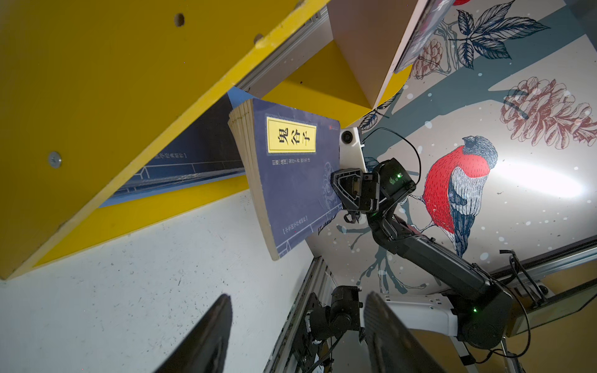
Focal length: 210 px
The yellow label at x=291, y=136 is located 149 mm from the end effector's fingertips.
